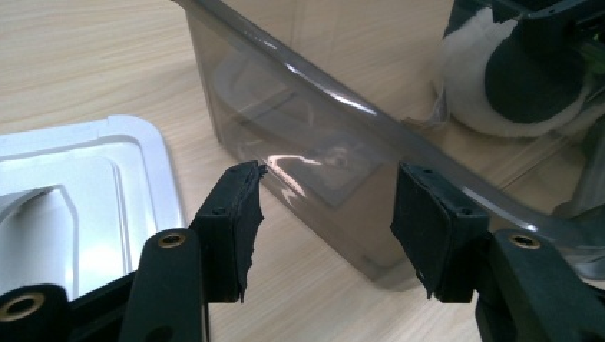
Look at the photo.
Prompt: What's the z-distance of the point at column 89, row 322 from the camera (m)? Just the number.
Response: 0.060

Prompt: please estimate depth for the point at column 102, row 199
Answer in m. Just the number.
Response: 0.208

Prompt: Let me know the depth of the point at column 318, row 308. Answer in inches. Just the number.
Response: 7.6

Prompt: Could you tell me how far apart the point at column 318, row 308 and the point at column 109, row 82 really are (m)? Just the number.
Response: 0.266

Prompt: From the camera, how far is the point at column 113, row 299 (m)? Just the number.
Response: 0.063

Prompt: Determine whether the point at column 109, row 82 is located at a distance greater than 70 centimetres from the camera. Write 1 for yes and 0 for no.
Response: 0

